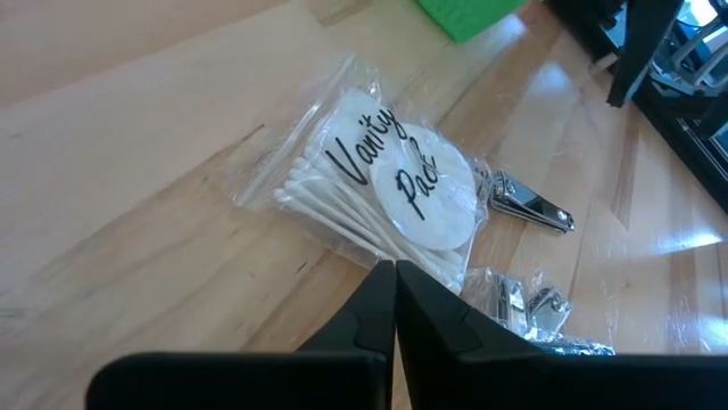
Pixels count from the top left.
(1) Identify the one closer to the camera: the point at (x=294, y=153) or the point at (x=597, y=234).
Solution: point at (x=294, y=153)
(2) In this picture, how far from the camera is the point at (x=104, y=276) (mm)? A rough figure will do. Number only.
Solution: 102
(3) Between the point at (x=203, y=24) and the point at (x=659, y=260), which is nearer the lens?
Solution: point at (x=203, y=24)
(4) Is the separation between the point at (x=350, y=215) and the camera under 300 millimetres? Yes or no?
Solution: yes
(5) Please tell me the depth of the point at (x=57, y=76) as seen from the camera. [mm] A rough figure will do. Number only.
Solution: 116
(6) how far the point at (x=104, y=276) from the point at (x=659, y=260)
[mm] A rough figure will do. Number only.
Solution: 359
